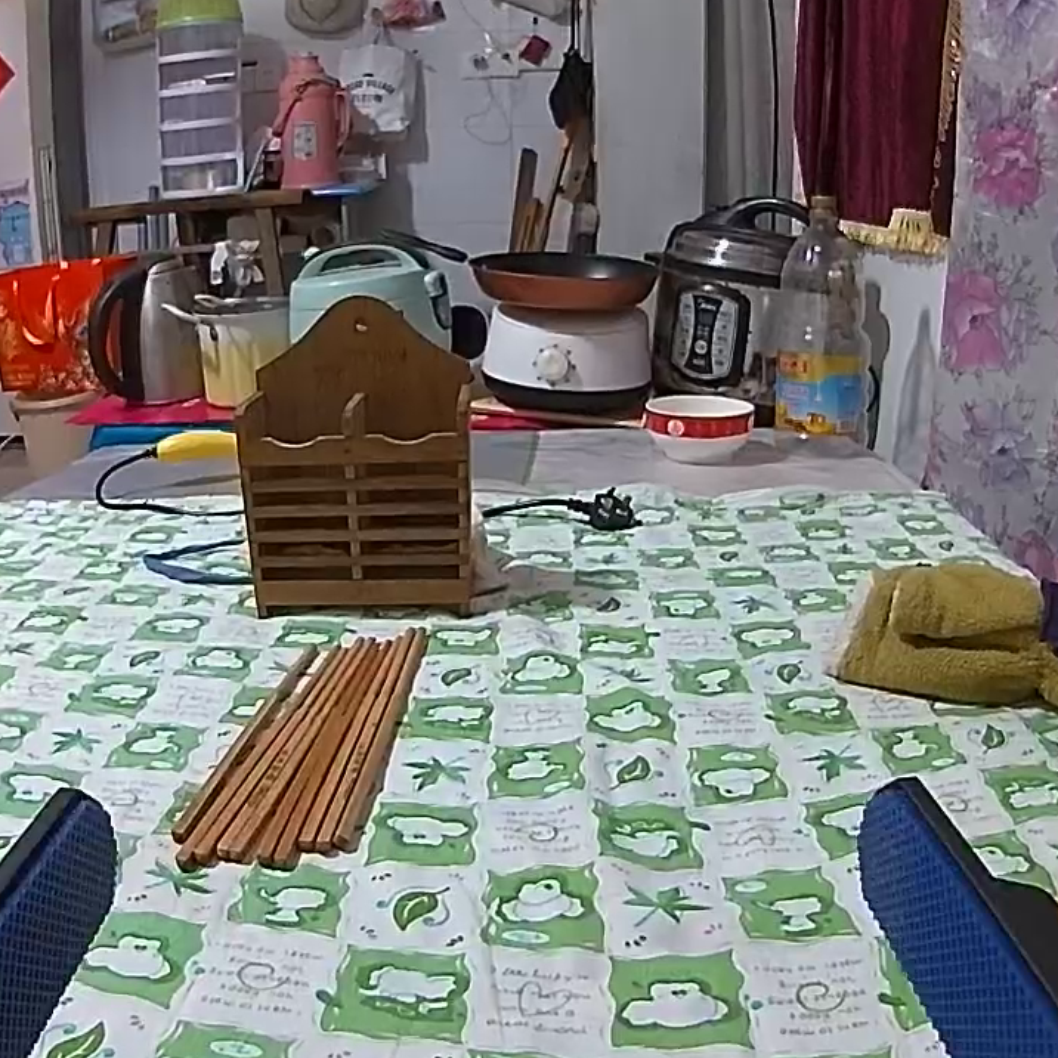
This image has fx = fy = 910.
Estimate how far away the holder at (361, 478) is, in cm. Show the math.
Actual span ≈ 14.6 cm
Edge pixels: (239, 468), (470, 449)
Span in pixels = √((470 - 239)² + (468 - 449)²) = 232 px
Distance = focal length · actual span / span in pixels = 910 · 14.6 / 232 = 57.3 cm
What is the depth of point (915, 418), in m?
1.054
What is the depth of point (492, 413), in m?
1.206
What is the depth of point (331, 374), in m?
0.595
